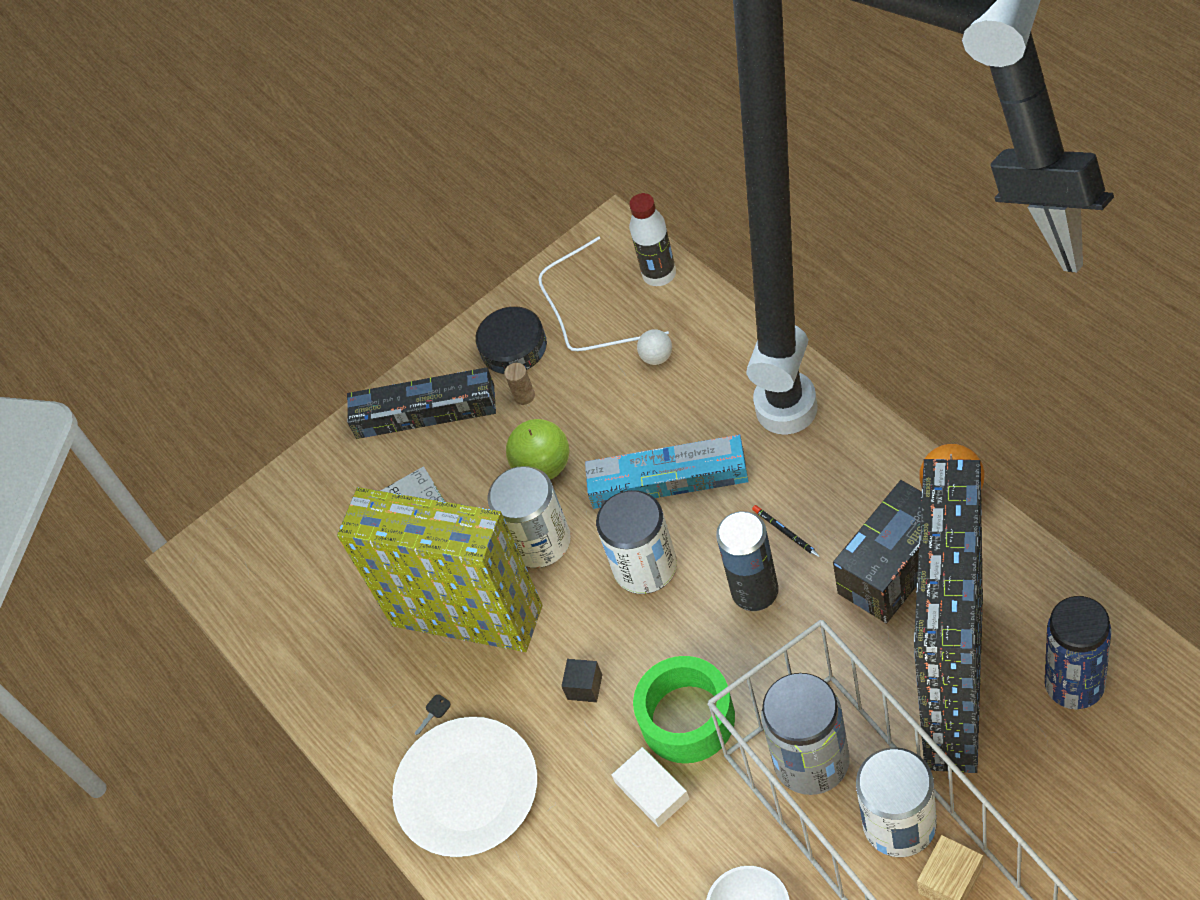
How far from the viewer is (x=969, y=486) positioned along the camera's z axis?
1.679 meters

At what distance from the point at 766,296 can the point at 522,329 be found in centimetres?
41.4

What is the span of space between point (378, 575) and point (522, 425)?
27.1 cm

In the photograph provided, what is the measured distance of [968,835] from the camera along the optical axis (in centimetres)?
178.5

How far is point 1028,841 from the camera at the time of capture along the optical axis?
177.1 centimetres

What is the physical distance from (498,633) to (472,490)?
0.224 meters

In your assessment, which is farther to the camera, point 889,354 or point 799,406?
point 889,354

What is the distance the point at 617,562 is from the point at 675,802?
0.892ft

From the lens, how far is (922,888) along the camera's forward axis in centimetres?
174.4

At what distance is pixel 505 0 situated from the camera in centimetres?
353.9

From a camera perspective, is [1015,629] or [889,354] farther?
[889,354]

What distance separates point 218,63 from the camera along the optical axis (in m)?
3.595

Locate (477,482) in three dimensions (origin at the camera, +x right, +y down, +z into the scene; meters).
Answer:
(-0.146, 0.039, 2.130)

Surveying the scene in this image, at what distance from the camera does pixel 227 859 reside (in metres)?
2.633

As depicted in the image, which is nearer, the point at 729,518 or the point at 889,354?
the point at 729,518

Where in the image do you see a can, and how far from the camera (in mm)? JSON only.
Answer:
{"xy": [511, 338], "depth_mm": 2195}

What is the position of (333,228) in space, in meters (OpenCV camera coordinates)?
(-0.491, -0.408, 3.288)

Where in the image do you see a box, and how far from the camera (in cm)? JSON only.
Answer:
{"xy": [883, 555], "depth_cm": 189.2}

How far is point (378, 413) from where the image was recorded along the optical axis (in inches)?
85.27
